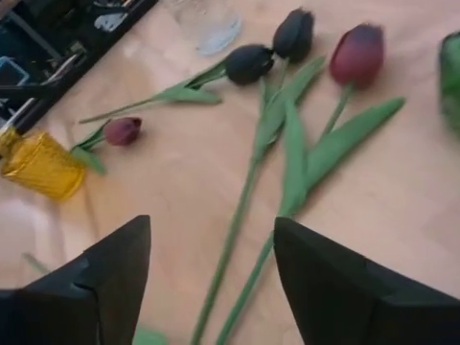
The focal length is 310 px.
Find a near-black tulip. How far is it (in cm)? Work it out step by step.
Position in the image: (293, 34)
Edges: (279, 26), (311, 43)
Size in pixels = √((311 − 279)² + (43 − 26)²) = 36 px
Physical size ≈ 3.2 cm
Depth = focal length × physical size / size in pixels = 310 × 3.2 / 36 = 27.6 cm
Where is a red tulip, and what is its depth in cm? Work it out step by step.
Position in the image: (357, 58)
Edges: (349, 82), (369, 24)
Size in pixels = √((369 − 349)² + (82 − 24)²) = 61 px
Physical size ≈ 4.1 cm
Depth = focal length × physical size / size in pixels = 310 × 4.1 / 61 = 20.8 cm
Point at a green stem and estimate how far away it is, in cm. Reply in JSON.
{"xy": [242, 205], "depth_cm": 22.8}
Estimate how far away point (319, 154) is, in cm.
20.5
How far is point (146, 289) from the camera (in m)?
0.238
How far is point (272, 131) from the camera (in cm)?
24.5
